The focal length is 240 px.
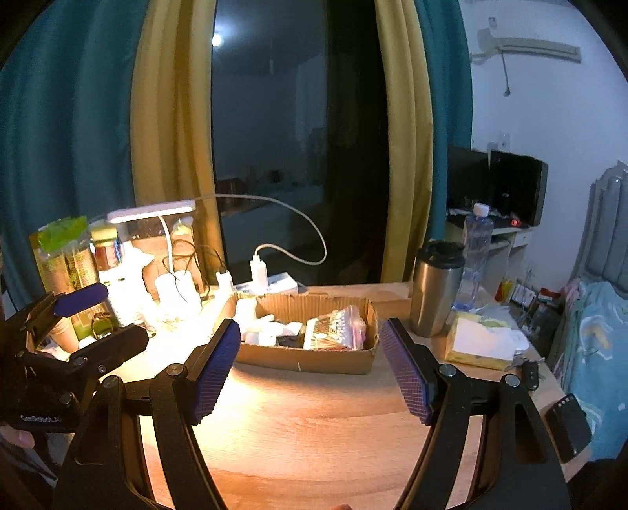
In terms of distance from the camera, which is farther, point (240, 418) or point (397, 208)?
point (397, 208)

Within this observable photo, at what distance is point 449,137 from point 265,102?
1077 mm

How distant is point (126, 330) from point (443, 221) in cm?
113.9

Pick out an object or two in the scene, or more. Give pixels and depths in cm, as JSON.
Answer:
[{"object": "cotton swab bag", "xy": [333, 327], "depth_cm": 34.0}]

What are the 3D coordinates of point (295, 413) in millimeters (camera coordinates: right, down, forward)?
(-21, 219, 287)

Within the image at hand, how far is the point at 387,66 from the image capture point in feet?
2.237

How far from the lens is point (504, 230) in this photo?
39.43 inches

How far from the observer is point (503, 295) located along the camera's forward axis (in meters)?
1.388

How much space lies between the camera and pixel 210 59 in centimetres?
43.8

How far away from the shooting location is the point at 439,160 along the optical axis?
860mm

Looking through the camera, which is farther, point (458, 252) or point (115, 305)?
point (115, 305)

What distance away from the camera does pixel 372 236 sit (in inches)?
42.35

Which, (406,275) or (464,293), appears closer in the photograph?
(464,293)

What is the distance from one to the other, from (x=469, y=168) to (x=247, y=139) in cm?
129.4

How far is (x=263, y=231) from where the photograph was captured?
2.985 ft

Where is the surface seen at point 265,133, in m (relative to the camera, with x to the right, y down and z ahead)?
(-0.164, -0.452, 0.793)

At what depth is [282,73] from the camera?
2.431 feet

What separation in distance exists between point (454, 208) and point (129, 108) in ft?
5.346
